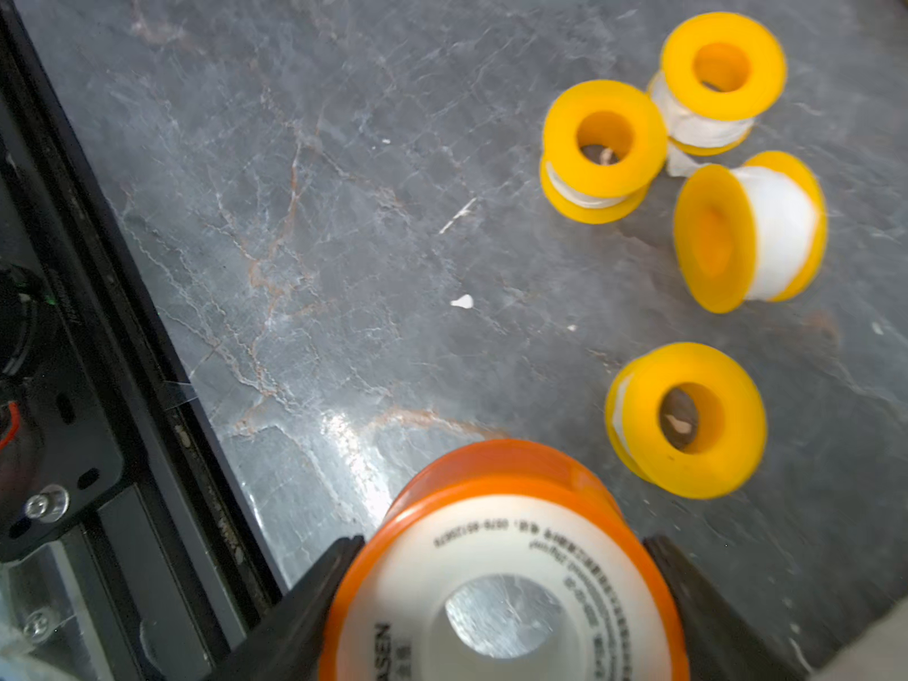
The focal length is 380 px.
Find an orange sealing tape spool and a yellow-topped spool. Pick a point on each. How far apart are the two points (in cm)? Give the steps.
Orange sealing tape spool: at (506, 509), depth ≈ 6.8 cm
Yellow-topped spool: at (600, 114), depth ≈ 18.4 cm
Offset across the image ≈ 13.8 cm
Depth offset = 18.4 - 6.8 = 11.6 cm
Distance = √(offset across the image² + depth offset²) = √(13.8² + 11.6²) = 18.0 cm
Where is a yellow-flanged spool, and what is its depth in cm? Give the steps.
Pixel: (702, 471)
Opposite edges: (656, 484), (719, 352)
Apparent size = √((719 - 656)² + (484 - 352)²) = 146 px
Real size ≈ 5.8 cm
Distance from the camera = focal length · real size / apparent size = 380 · 5.8 / 146 = 15.1 cm
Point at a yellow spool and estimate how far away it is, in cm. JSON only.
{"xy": [714, 214], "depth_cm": 15.8}
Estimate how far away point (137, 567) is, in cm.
17.7
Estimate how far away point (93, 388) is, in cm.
18.4
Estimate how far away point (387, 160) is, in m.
0.210
